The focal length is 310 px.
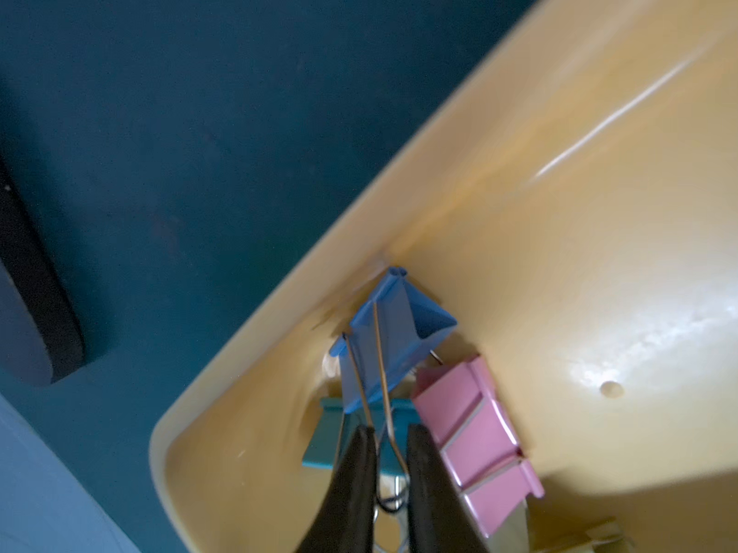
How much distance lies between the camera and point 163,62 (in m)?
0.117

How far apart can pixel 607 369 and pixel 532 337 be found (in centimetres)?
2.3

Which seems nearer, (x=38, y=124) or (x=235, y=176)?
(x=235, y=176)

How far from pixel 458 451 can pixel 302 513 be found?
71 millimetres

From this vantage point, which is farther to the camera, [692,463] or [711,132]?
[692,463]

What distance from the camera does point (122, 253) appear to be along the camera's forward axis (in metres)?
0.175

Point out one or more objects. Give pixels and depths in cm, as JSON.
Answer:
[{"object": "pink clip", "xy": [477, 431], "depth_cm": 10.9}, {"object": "teal clip", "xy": [324, 440], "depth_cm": 13.2}, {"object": "blue clip", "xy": [400, 335], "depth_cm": 10.3}]

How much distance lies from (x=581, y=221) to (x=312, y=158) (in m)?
0.085

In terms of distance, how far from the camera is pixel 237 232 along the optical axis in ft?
0.445

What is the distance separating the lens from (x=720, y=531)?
3.71 inches

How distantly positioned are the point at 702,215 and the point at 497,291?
0.051m

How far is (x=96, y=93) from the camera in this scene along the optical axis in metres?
0.137

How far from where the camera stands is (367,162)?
100 mm

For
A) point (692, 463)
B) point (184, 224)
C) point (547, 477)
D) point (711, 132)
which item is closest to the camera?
point (711, 132)

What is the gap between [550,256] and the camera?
84 mm

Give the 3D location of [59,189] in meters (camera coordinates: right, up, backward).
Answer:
(-0.163, 0.043, -0.175)

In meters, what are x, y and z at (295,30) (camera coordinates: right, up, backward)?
(-0.022, 0.069, -0.093)

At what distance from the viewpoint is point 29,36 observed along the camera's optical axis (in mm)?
140
